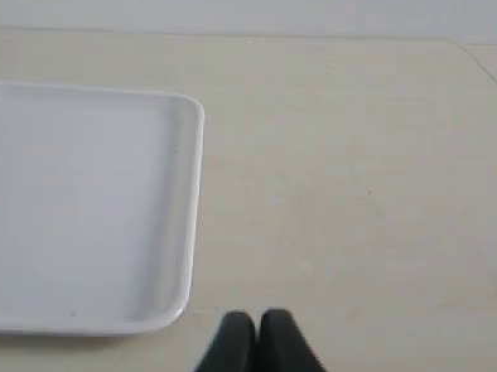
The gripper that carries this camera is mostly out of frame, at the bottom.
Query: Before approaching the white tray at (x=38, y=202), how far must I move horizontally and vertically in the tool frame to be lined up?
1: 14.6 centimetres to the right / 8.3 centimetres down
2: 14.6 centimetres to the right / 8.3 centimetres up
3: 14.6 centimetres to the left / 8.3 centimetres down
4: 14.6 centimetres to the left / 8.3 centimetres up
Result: 3: 14.6 centimetres to the left / 8.3 centimetres down
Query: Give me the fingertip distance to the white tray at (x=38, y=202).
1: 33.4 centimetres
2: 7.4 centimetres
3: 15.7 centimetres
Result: 1: 33.4 centimetres
